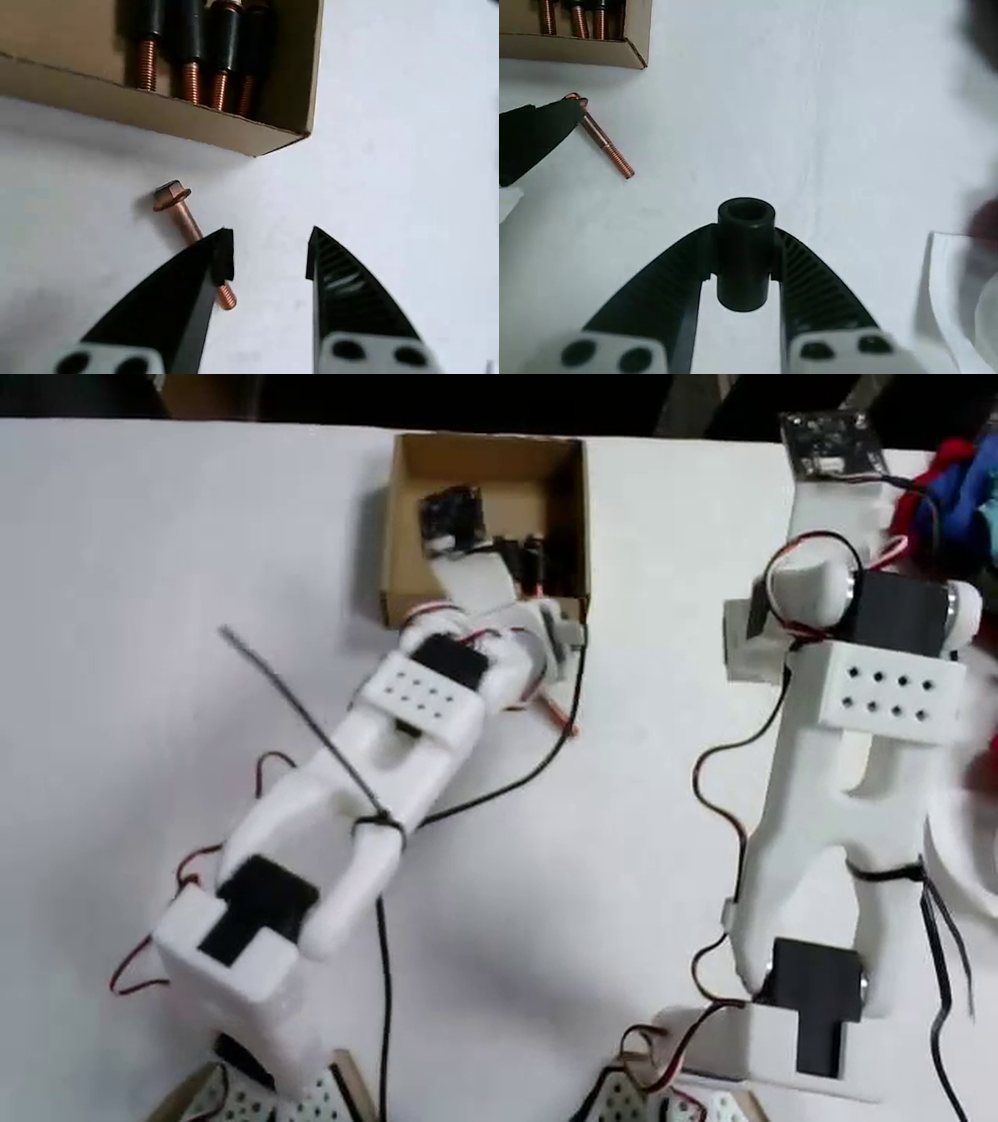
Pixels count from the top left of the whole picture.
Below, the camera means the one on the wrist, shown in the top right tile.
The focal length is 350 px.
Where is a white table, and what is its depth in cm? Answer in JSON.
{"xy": [826, 117], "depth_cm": 27.9}
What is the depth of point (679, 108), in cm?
27.4
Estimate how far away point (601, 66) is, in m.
0.271
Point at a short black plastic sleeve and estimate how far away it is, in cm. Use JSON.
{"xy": [745, 250], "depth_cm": 11.8}
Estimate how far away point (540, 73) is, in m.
0.268
